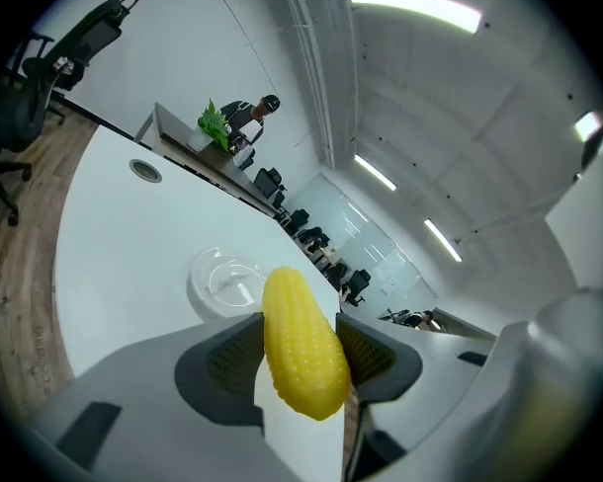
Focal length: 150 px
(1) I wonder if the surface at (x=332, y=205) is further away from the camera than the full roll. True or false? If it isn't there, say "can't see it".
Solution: can't see it
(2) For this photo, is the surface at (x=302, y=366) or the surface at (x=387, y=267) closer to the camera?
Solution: It's the surface at (x=302, y=366).
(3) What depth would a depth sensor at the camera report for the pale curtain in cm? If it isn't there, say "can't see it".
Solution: can't see it
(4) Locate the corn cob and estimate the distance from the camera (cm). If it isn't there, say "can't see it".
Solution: (x=302, y=343), 8 cm
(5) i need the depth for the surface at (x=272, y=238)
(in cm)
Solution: I'd say 57 cm.
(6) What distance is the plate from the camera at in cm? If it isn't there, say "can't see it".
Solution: Depth: 15 cm.
